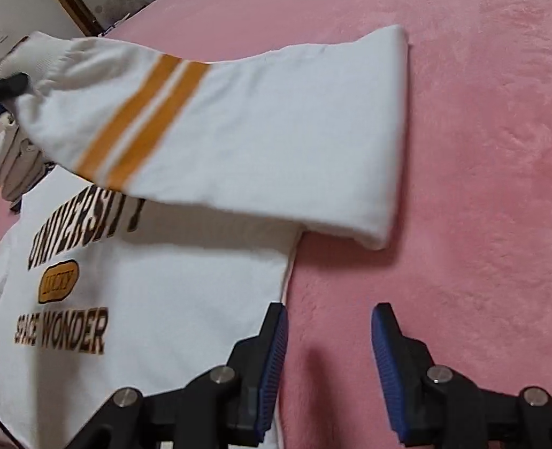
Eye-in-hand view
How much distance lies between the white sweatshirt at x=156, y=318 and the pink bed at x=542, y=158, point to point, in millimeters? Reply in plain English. About 234 mm apart.
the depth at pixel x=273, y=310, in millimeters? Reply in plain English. That's 113 mm.
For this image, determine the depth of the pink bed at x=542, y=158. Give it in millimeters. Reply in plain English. Close to 122 mm.
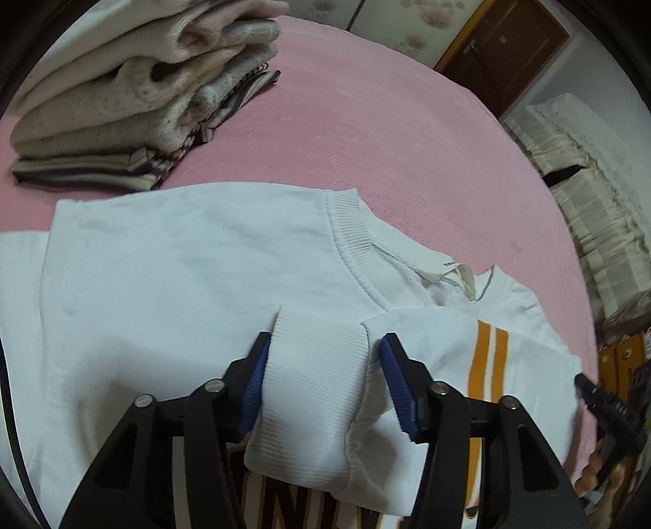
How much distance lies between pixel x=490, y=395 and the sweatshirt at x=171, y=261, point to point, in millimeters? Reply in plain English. About 224 mm apart.
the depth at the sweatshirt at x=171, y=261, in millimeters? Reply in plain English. That's 112 mm.
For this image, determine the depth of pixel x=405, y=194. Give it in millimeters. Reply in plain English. Close to 208 mm.
